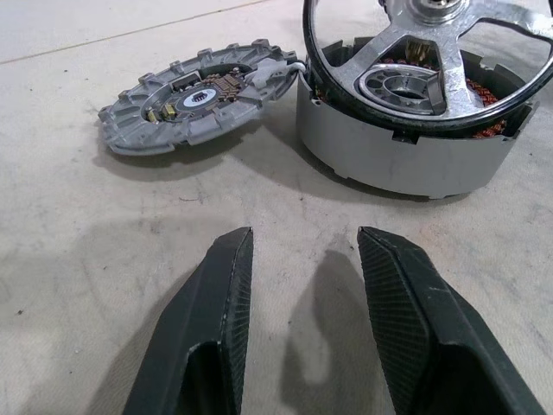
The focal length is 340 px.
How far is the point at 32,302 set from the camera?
0.10 meters

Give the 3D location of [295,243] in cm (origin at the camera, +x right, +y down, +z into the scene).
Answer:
(0.7, 1.1, 11.1)

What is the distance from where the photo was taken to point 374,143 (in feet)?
0.36

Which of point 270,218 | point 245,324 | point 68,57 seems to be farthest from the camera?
point 68,57

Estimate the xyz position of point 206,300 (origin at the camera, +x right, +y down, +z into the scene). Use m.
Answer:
(-0.014, 0.018, 0.068)

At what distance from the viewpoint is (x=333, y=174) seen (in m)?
0.14

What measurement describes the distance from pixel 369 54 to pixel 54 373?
0.437 ft

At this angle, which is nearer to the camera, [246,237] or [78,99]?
[246,237]

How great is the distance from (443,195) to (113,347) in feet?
0.36

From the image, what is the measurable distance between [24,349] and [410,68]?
15.0 centimetres

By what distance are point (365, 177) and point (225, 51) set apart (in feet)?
0.33

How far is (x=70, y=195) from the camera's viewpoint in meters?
0.13

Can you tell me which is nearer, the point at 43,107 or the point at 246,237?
the point at 246,237

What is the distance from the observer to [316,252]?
0.11 meters

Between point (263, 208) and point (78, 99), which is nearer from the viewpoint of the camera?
point (263, 208)

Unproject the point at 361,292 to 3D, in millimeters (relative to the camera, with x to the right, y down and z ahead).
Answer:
(24, 23, 95)

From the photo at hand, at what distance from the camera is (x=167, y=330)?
0.208 feet

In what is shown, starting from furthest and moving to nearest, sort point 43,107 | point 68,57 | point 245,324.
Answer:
point 68,57 → point 43,107 → point 245,324

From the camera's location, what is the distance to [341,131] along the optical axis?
115mm

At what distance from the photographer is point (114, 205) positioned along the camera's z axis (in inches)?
4.94

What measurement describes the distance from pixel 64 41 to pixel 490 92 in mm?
261

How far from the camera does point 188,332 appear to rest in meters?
0.06

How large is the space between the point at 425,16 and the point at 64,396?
0.502 feet
